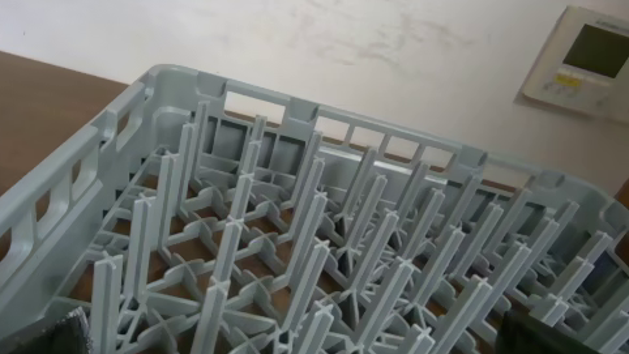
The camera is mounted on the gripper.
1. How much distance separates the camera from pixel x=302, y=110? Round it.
Estimated at 44 cm.
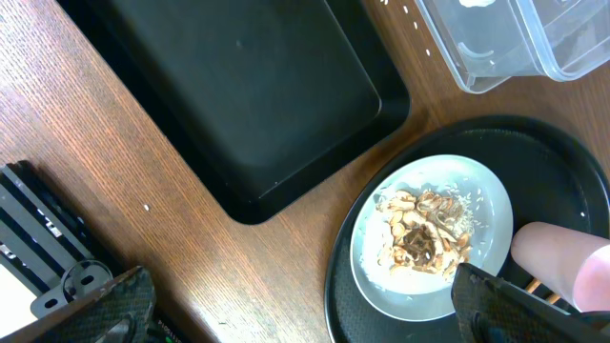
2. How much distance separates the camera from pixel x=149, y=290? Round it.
Estimated at 9 cm.
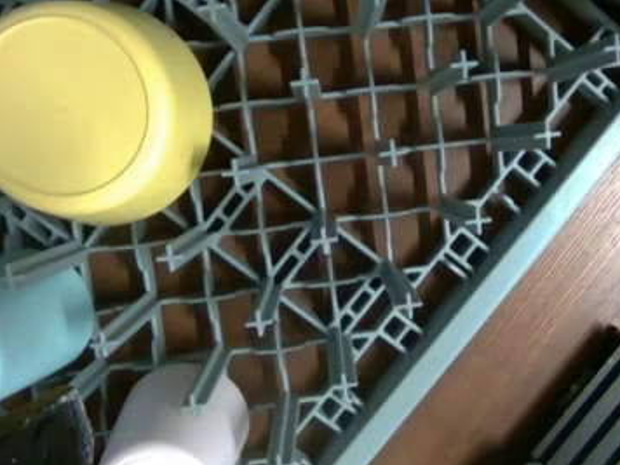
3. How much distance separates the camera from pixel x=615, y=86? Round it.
Estimated at 34 cm.
